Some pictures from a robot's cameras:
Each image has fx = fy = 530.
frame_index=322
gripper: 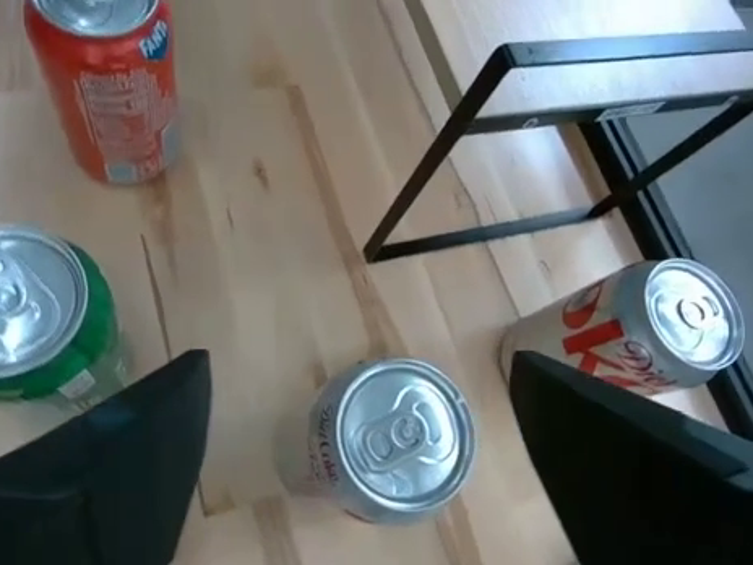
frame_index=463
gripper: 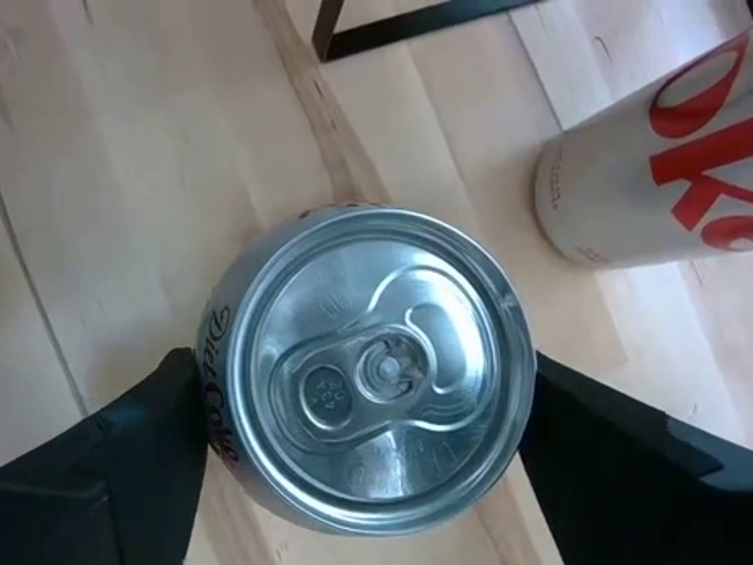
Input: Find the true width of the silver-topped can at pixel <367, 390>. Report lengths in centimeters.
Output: ~5.8cm
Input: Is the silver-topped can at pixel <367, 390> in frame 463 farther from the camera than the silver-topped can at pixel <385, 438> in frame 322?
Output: No
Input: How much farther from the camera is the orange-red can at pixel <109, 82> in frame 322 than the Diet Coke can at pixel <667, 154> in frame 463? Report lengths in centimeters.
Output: 8.3cm
